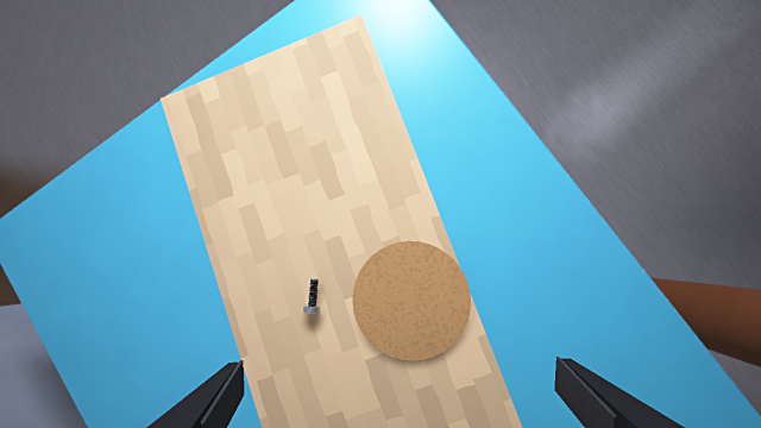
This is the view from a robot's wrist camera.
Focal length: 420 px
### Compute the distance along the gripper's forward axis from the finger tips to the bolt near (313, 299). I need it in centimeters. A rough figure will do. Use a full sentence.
In the pointing direction, the distance still to close between the jaws and the bolt near (313, 299) is 23 centimeters.

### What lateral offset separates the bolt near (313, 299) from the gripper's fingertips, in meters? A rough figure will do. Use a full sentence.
The off-center distance of the bolt near (313, 299) from the gripper centerline is 0.06 meters to the left.

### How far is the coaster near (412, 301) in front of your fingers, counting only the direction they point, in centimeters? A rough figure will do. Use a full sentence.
Projected onto the approach axis, the distance from the fingertips to the coaster near (412, 301) comes to 22 centimeters.

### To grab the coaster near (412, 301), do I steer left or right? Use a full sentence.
Compared with the jaws, the coaster near (412, 301) is off to the right.

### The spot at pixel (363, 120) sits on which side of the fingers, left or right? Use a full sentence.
To line up with the spot at pixel (363, 120), the gripper must shift left.

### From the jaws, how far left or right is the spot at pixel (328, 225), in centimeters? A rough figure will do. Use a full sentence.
Measured left/right from the fingertips, the spot at pixel (328, 225) sits 5 centimeters to the left.

